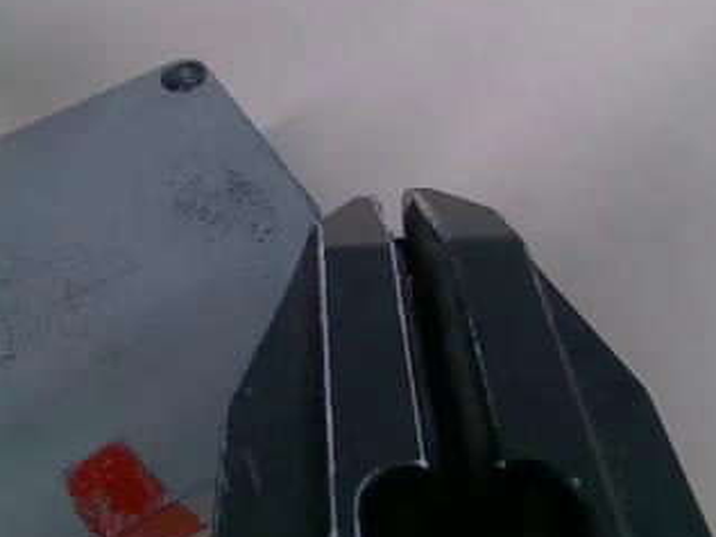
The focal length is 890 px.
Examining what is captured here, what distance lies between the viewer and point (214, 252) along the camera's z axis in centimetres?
12.3

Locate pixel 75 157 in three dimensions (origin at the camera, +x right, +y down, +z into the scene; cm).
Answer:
(-4.3, -1.7, 13.5)

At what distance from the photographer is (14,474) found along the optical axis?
0.345 feet

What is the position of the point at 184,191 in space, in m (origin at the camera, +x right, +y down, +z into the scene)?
(-0.025, -0.011, 0.130)

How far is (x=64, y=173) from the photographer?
13.3 cm

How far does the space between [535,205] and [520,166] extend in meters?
0.012

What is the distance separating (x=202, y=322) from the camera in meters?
0.117

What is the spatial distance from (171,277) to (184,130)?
1.11 inches

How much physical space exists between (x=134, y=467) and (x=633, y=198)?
13.5 centimetres

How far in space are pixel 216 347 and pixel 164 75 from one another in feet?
0.180

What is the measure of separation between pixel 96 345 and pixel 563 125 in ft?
0.452

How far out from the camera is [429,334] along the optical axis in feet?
0.256

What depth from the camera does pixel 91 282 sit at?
121 mm

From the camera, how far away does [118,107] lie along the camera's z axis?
142 millimetres

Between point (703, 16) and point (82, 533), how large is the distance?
0.209 meters

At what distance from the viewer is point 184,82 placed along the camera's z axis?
0.146 meters

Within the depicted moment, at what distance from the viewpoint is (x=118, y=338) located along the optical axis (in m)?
0.116

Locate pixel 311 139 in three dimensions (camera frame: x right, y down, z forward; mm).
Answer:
(-11, -31, 215)
